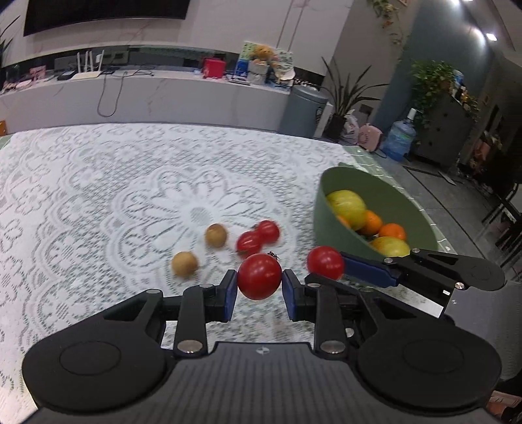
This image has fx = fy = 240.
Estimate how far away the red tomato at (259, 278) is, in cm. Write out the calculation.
Real size ≈ 2.9 cm
Edge pixels: (259, 253), (259, 299)
Apparent size = 299 - 253 = 46 px
Distance = focal length × real size / apparent size = 240 × 2.9 / 46 = 15.1 cm
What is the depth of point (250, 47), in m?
1.429
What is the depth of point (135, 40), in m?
1.137
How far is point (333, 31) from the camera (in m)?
1.468
